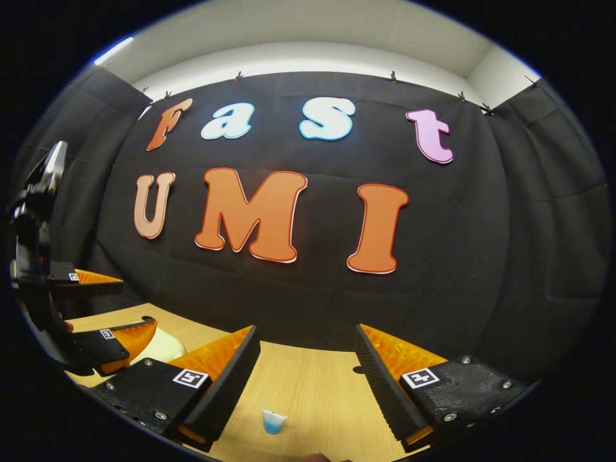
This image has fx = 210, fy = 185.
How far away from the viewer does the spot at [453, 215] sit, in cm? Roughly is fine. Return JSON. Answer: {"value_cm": 57}
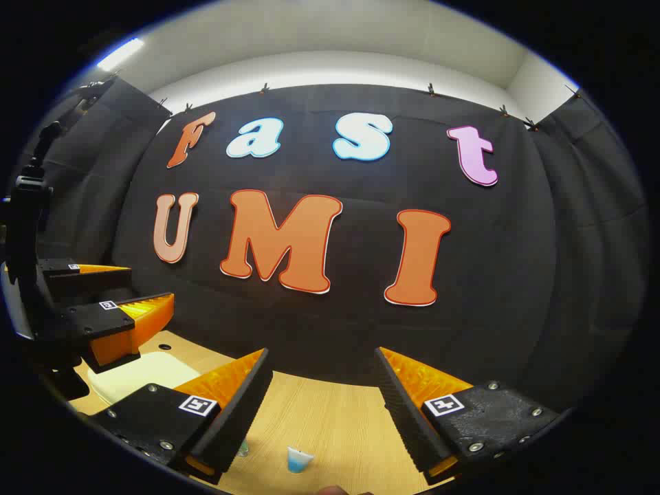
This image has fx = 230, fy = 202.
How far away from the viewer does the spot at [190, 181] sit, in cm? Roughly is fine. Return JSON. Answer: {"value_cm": 72}
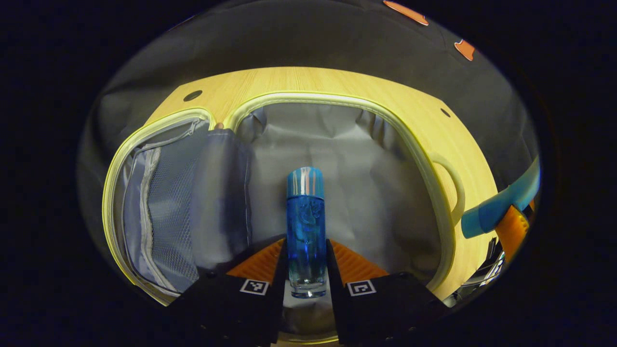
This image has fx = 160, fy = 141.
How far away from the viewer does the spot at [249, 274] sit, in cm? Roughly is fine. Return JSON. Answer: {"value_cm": 7}
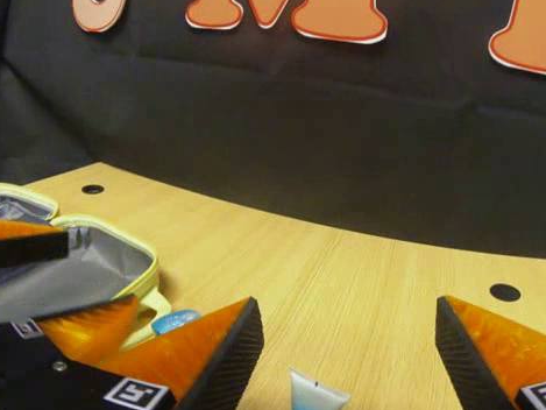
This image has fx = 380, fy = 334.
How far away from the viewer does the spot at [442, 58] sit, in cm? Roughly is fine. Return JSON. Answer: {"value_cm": 46}
